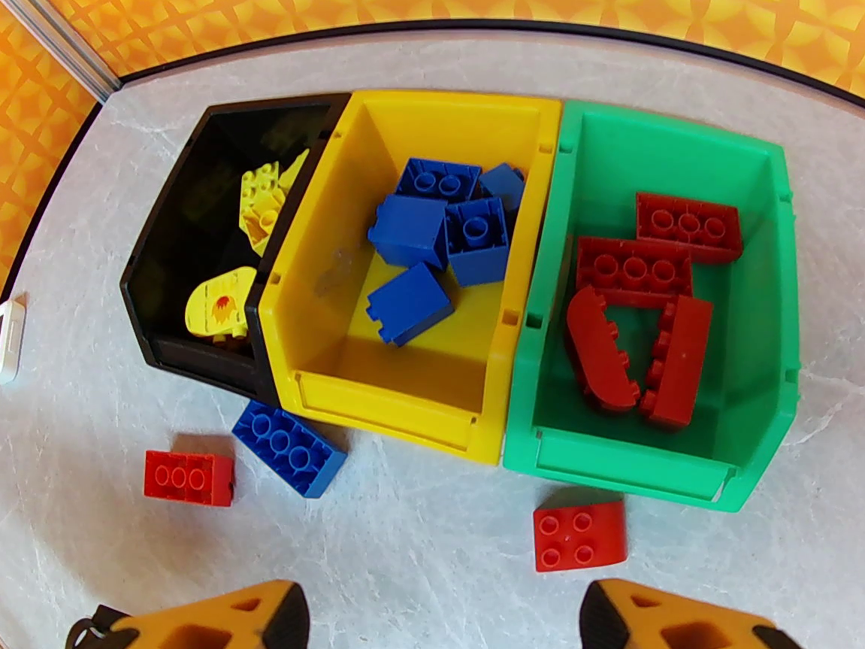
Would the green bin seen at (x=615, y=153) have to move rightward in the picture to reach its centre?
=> No.
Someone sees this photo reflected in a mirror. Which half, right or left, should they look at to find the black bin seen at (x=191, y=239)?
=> Right.
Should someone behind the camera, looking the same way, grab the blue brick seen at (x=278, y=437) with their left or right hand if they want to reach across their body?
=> Right.
